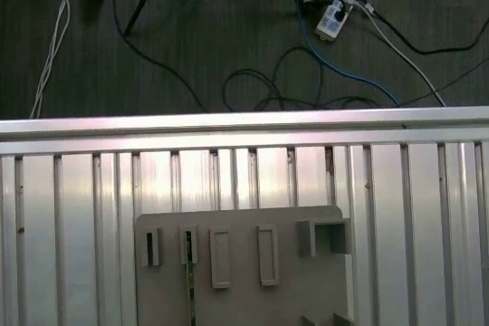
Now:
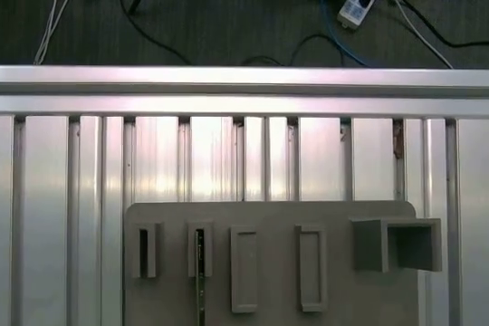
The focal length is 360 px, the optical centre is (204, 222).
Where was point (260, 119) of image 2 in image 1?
[229, 151]
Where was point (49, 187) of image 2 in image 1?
[80, 206]
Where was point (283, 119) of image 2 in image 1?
[246, 149]
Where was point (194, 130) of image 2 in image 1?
[182, 160]
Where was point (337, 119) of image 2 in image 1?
[284, 148]
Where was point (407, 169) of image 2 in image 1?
[336, 181]
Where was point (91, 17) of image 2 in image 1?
[89, 39]
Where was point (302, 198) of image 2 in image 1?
[260, 206]
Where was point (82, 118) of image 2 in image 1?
[102, 154]
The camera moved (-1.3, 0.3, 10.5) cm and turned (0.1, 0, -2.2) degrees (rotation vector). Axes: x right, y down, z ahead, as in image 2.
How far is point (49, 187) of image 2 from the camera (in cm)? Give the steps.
Same point in image 1: (80, 206)
Lens distortion: small
With the camera's turn undone = (80, 206) rotated by (-0.1, 0, 2.2) degrees = (81, 202)
Disparity in x = 81 - 49 = 32 px
Pixels from centre = 81 - 204 = -123 px
Depth = (focal length * move right - pixels from centre * move ahead) / disparity = (360 * (-1.3) - (-123) * 10.5) / 32 = (-468 - (-1291.5)) / 32 = 823.5 / 32 = 25.7 cm
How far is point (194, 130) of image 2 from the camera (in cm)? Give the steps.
Same point in image 1: (182, 160)
Lens distortion: small
With the camera's turn undone = (182, 160) rotated by (-0.1, 0, 2.2) degrees = (184, 160)
Disparity in y = 160 - 130 = 30 px
Pixels from centre = 160 - 222 = -62 px
Depth = (focal length * move down - pixels from centre * move ahead) / disparity = (360 * 0.3 - (-62) * 10.5) / 30 = (108 - (-651)) / 30 = 759 / 30 = 25.3 cm
